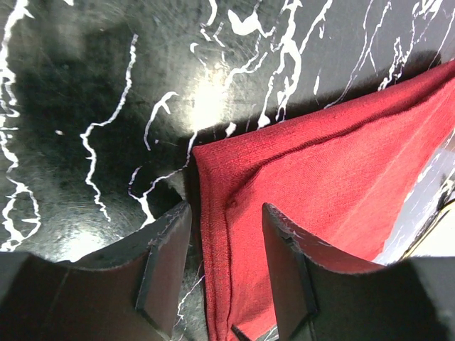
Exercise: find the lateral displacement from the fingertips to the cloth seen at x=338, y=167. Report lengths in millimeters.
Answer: Right by 81mm
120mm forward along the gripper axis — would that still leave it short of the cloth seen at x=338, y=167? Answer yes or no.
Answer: No
